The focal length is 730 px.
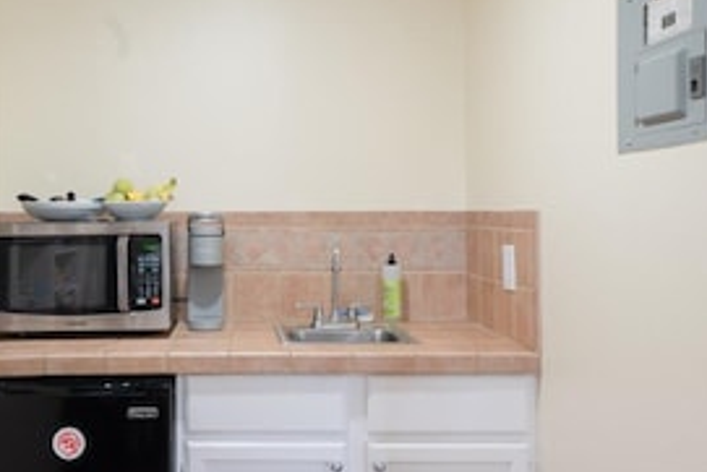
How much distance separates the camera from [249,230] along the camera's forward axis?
8.38ft

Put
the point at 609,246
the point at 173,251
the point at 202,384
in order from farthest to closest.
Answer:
the point at 173,251 > the point at 202,384 > the point at 609,246

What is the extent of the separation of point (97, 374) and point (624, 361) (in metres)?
1.25

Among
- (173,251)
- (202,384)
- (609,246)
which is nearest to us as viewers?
(609,246)

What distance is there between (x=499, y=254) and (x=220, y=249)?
85 centimetres

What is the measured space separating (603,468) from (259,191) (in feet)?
4.55

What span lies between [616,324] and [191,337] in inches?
46.5

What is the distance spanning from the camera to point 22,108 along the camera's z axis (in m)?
2.41

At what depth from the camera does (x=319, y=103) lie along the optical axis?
259 centimetres

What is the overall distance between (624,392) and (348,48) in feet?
4.93

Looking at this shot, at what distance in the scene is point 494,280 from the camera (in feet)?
7.76

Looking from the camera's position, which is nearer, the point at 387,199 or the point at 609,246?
the point at 609,246

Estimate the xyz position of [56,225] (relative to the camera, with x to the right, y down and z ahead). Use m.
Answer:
(-0.88, -0.03, 2.03)

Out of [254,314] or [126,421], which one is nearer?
[126,421]

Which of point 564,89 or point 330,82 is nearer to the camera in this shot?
point 564,89

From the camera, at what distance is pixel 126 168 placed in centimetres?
248

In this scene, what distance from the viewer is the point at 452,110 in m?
2.67

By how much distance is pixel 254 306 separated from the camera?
8.41 feet

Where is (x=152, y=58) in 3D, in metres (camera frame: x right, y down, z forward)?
(-0.71, -0.63, 2.47)

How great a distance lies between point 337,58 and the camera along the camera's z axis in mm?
2589

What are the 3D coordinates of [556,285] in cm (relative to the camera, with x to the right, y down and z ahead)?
(49, 12, 193)

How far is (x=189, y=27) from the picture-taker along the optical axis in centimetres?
248

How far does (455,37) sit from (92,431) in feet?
5.85
